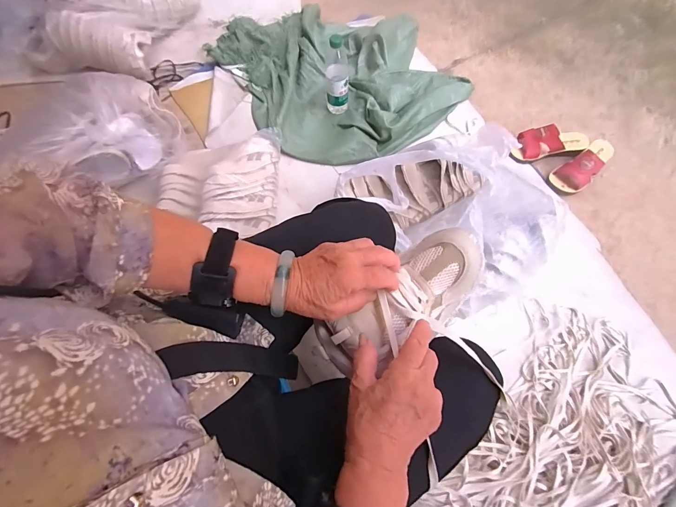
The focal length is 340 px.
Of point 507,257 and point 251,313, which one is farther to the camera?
point 507,257

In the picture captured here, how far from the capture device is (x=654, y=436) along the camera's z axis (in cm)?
74.0

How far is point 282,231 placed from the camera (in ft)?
1.498

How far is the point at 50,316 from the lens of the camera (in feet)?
0.668

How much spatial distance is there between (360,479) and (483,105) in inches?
43.92

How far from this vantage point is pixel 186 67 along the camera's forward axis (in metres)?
1.096

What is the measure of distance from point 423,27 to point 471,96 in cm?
30.2

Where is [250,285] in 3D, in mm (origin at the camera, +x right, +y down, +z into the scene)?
(-80, 30, 314)

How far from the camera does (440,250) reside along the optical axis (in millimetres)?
378

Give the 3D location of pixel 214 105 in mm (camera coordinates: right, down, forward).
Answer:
(-380, -453, 1046)

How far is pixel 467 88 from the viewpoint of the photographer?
1.042 metres

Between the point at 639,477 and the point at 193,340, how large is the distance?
2.912 feet

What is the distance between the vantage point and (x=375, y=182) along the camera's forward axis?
768 mm

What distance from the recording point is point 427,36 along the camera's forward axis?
1136 millimetres

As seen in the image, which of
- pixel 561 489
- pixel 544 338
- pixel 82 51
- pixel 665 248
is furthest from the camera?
pixel 82 51

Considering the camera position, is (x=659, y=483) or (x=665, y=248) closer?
(x=659, y=483)

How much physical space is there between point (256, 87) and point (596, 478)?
127.7cm

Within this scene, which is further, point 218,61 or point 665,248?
point 218,61

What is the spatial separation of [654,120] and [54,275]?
154.3 cm

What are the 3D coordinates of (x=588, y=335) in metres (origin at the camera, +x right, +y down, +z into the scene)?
(0.593, 0.193, 0.806)

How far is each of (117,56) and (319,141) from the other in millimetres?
640

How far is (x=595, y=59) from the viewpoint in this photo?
1.171 metres

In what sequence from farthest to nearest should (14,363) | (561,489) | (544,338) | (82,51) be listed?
(82,51), (544,338), (561,489), (14,363)
